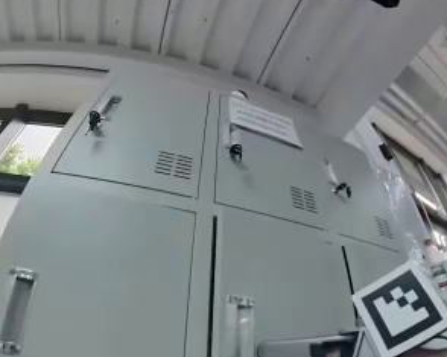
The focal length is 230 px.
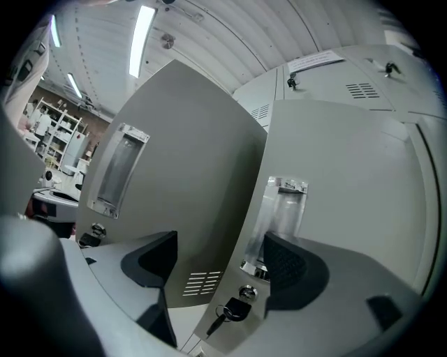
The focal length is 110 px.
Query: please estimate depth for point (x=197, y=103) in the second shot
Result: ~13.2 cm
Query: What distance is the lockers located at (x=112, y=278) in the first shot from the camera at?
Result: ~26.4 cm
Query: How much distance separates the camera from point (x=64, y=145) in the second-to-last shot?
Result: ~40.2 cm
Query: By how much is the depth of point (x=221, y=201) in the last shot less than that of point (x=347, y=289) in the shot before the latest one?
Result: 21.9 cm
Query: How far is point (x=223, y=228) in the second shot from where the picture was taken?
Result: ~16.3 cm
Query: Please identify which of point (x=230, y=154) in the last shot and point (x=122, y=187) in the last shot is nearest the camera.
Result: point (x=122, y=187) in the last shot
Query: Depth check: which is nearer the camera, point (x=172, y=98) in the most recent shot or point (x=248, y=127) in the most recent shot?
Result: point (x=172, y=98) in the most recent shot
